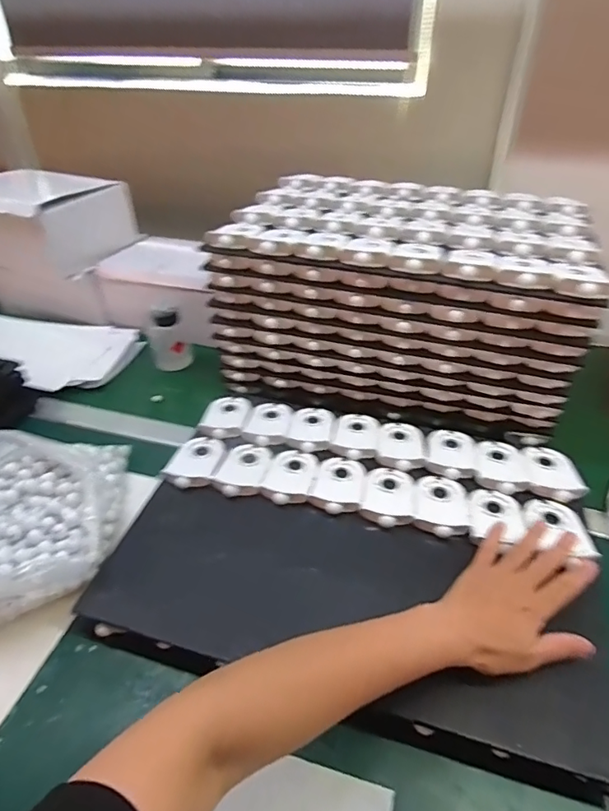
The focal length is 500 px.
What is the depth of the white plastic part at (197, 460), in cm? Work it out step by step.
Edge pixels: (207, 437), (179, 488)
True span ≈ 7.2 cm
Span in the image = √((207 − 179)² + (488 − 437)²) = 58 px
Distance from the camera = focal length × true span / span in the image = 500 × 7.2 / 58 = 62.1 cm
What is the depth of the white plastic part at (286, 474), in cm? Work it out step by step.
Edge pixels: (299, 452), (278, 505)
True span ≈ 6.9 cm
Span in the image = √((299 − 278)² + (505 − 452)²) = 57 px
Distance from the camera = focal length × true span / span in the image = 500 × 6.9 / 57 = 60.5 cm
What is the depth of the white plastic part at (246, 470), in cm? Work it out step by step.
Edge pixels: (253, 444), (230, 497)
True span ≈ 7.1 cm
Span in the image = √((253 − 230)² + (497 − 444)²) = 58 px
Distance from the camera = focal length × true span / span in the image = 500 × 7.1 / 58 = 61.2 cm
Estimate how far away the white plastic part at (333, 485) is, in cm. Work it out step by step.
Edge pixels: (348, 459), (329, 513)
True span ≈ 6.8 cm
Span in the image = √((348 − 329)² + (513 − 459)²) = 57 px
Distance from the camera = focal length × true span / span in the image = 500 × 6.8 / 57 = 59.6 cm
